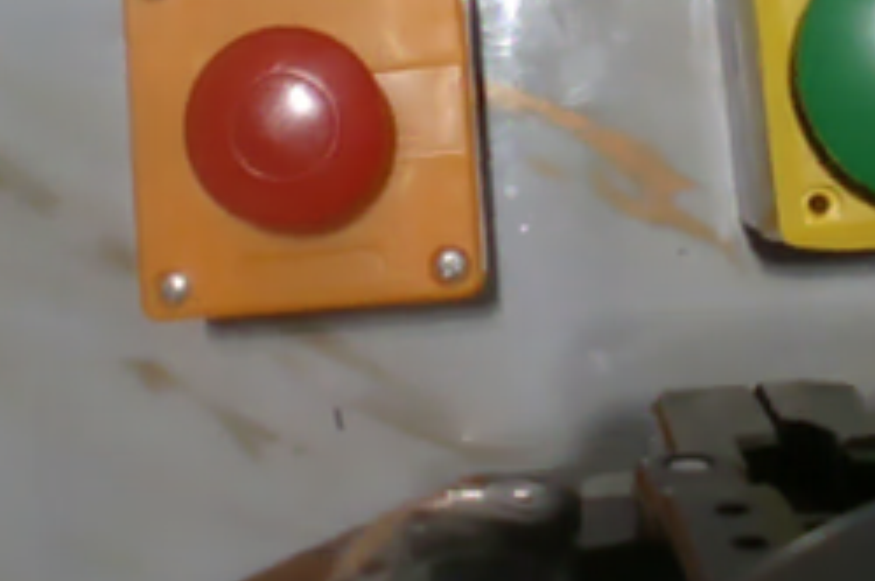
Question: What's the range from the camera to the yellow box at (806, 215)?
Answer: 32.6 centimeters.

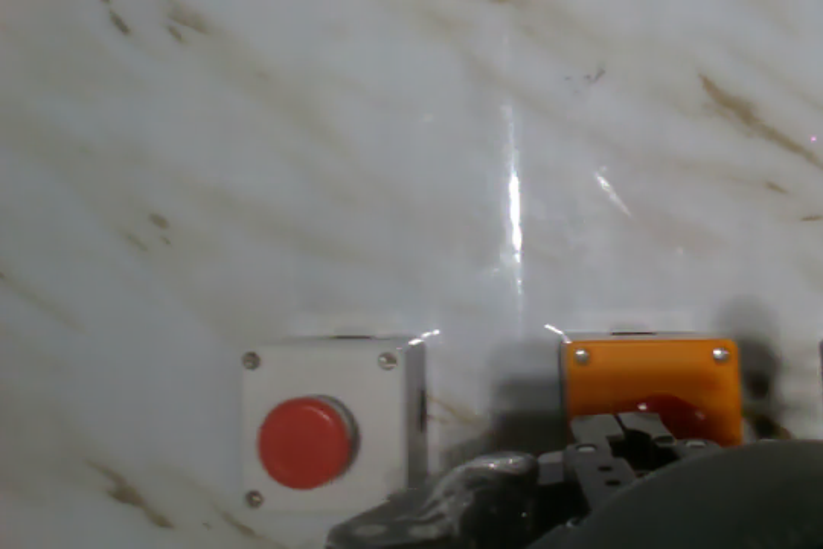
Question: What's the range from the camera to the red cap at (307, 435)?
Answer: 26.5 centimeters.

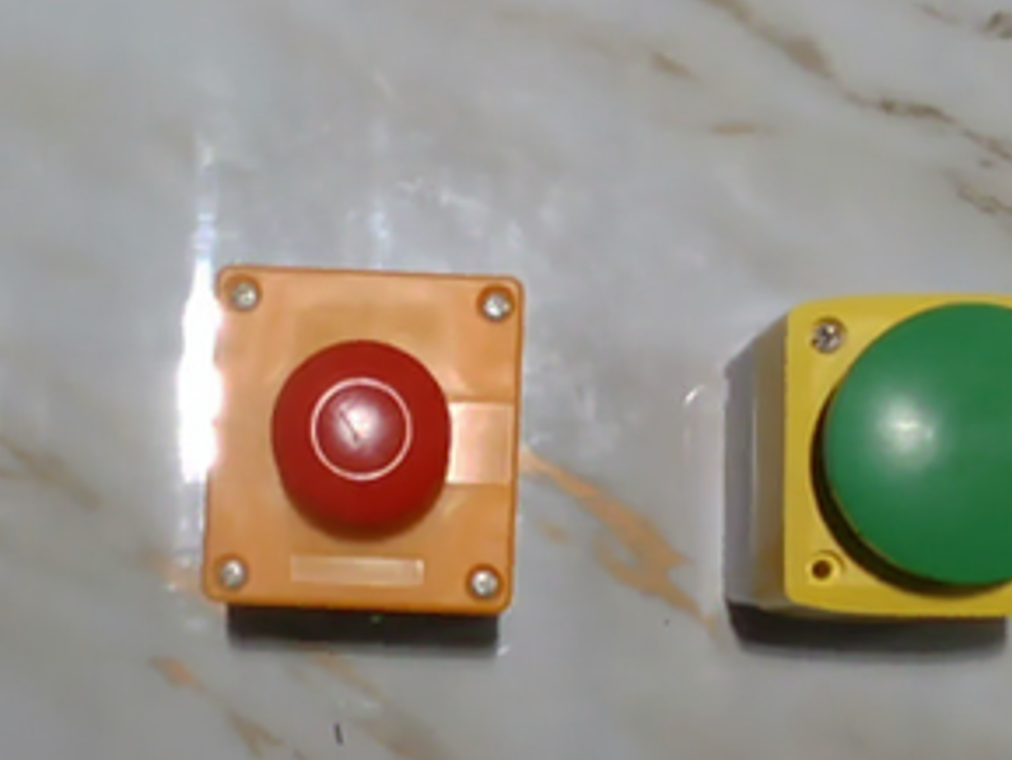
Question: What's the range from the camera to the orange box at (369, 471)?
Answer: 34.1 centimeters.

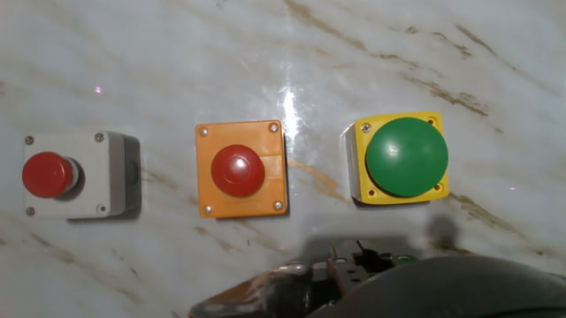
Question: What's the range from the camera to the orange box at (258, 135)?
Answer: 33.0 centimeters.

